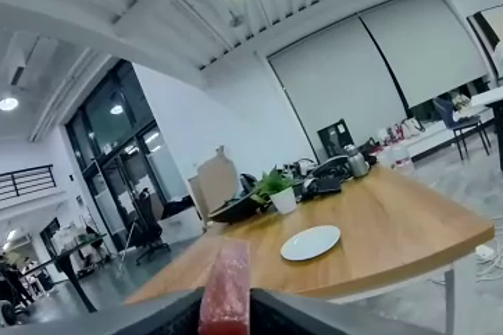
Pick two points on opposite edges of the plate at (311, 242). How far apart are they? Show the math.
True span ≈ 15.7 cm
Opposite edges: (280, 254), (341, 234)
Span in pixels = sqrt((341 - 280)^2 + (254 - 234)^2) = 64 px
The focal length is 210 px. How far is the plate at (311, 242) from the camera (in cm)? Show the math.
Distance = focal length * true span / span in pixels = 210 * 15.7 / 64 = 51.5 cm
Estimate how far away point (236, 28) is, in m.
2.706
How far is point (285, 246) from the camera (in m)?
0.548
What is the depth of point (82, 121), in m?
4.676
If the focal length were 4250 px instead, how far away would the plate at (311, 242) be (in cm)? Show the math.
Distance = focal length * true span / span in pixels = 4250 * 15.7 / 64 = 1042.6 cm
